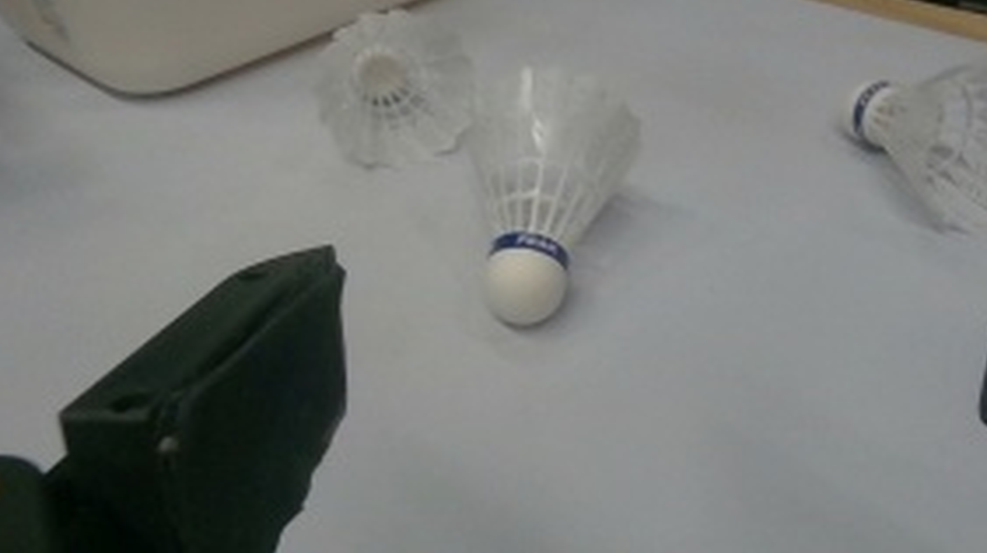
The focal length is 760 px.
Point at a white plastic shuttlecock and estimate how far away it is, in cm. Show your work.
Pixel: (554, 134)
Endpoints: (486, 269), (584, 79)
Apparent size = √((584 − 486)² + (269 − 79)²) = 214 px
True size ≈ 7.2 cm
Depth = focal length × true size / apparent size = 760 × 7.2 / 214 = 25.6 cm
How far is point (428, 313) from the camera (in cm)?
25.1
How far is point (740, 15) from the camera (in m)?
0.45
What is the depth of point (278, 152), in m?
0.33
